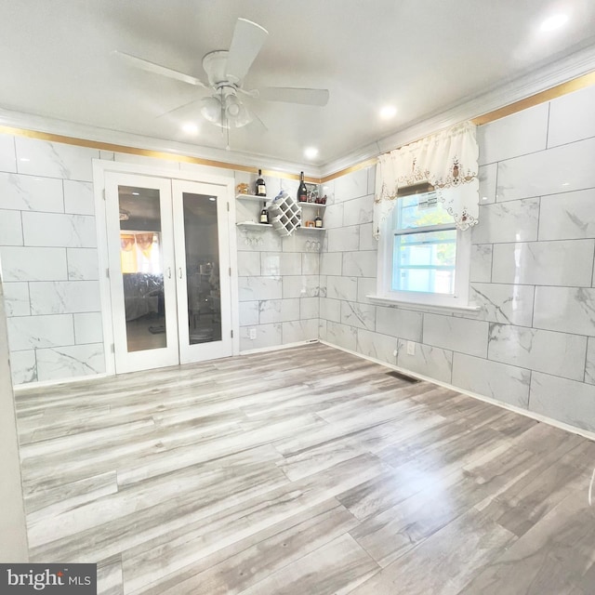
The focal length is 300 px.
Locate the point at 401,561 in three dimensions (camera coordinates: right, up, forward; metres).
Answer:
(0.41, -1.04, 1.19)

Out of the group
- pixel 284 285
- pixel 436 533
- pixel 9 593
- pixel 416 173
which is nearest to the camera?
pixel 9 593

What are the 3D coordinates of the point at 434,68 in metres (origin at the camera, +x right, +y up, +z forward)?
(0.94, 1.57, 2.06)

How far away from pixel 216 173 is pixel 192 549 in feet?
11.4

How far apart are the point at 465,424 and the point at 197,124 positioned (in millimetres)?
3389

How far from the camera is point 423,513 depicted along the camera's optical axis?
1409mm

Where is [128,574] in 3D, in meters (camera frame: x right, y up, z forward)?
(-0.64, -1.04, 1.14)

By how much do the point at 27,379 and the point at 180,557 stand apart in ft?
8.65

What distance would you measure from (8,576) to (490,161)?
3.25m

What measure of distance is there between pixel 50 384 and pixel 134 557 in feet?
7.92

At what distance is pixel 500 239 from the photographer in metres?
2.37

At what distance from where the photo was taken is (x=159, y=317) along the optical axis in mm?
3377

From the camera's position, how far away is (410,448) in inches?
74.5

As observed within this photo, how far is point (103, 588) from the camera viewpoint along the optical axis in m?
1.08

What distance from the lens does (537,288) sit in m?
2.18

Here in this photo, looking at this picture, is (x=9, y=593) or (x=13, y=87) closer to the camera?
(x=9, y=593)

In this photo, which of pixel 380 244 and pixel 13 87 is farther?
pixel 380 244

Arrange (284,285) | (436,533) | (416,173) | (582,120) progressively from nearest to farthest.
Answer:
(436,533), (582,120), (416,173), (284,285)

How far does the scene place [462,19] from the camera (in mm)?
1645

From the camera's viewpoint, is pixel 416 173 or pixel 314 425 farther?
pixel 416 173

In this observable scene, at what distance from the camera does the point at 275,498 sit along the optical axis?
1501 millimetres

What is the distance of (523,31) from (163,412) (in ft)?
11.3

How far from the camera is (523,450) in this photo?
1859mm
